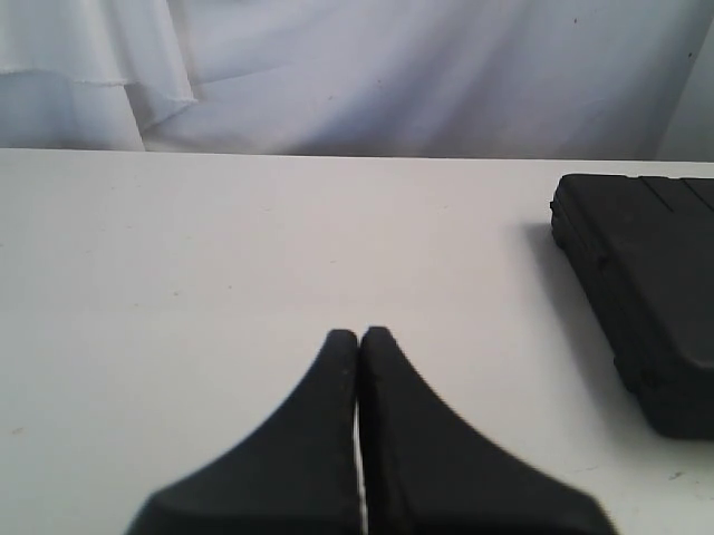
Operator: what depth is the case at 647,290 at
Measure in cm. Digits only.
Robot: 35.5
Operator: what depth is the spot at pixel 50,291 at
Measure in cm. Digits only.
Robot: 44.9
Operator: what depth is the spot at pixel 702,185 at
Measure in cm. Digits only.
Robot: 49.3
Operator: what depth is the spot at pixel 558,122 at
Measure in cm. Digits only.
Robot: 81.8
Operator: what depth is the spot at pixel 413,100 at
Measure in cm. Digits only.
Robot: 80.0
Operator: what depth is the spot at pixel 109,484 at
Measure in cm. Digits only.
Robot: 30.3
